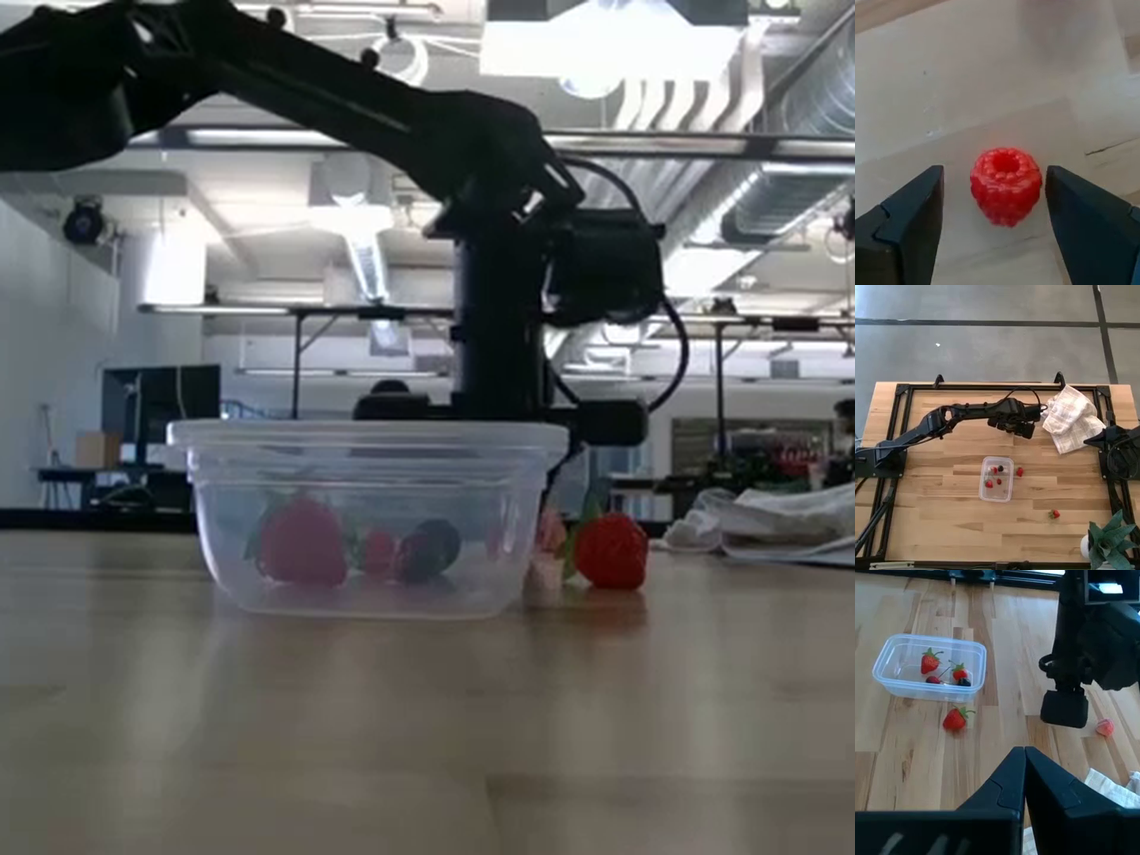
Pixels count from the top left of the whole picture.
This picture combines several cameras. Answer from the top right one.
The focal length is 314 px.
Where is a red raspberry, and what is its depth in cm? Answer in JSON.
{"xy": [1005, 186], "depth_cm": 10.0}
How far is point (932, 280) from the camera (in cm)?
12.1
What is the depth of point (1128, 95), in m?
0.107
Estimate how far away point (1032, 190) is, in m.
0.101
